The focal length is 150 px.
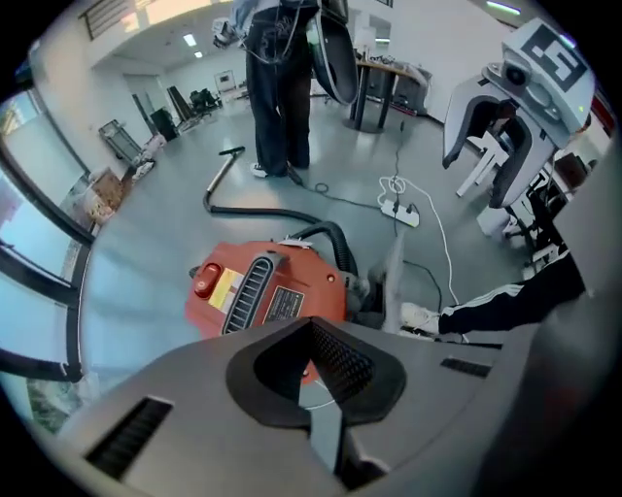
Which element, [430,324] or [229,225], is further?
[229,225]

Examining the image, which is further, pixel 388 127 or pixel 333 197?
pixel 388 127

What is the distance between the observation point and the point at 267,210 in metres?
0.819

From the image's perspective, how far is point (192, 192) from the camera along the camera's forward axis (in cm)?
97.2

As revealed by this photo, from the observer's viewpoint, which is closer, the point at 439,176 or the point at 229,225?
the point at 229,225

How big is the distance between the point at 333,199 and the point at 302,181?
26.7cm

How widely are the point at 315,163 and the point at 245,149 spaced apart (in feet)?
2.543

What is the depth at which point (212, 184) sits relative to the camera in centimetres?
96.1

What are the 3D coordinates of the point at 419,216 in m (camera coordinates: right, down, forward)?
(0.729, -0.198, 0.836)

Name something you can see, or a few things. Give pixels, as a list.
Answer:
- vacuum cleaner (267,292)
- standing person (283,88)

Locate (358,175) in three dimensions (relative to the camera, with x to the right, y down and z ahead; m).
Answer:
(0.360, -0.536, 1.004)

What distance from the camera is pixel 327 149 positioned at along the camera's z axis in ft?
3.841

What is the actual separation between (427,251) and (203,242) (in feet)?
4.249

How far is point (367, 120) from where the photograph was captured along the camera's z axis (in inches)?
63.27

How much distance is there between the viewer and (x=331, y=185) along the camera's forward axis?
941mm

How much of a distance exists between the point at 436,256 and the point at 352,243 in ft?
1.748

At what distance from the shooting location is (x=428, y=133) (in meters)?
1.623

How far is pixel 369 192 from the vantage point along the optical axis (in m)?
0.918
